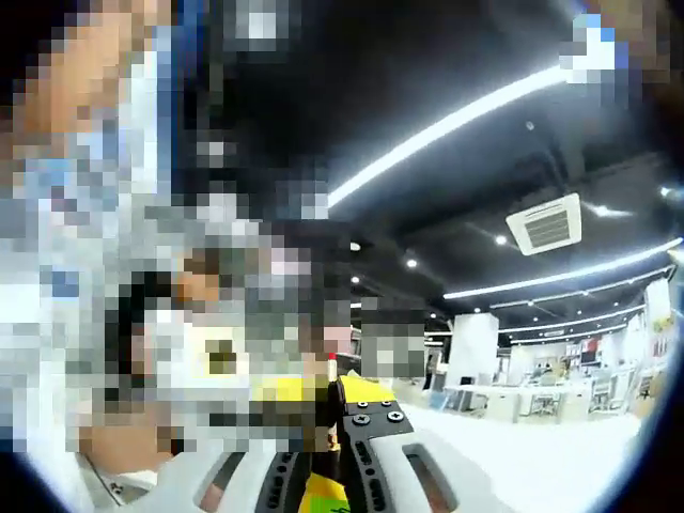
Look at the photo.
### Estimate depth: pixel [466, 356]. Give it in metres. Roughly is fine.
5.1 m

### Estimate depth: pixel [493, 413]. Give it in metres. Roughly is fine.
2.1 m

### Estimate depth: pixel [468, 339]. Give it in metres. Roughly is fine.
5.3 m

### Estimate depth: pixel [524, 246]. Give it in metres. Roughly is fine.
2.0 m

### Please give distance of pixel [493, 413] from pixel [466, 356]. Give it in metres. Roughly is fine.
3.3 m

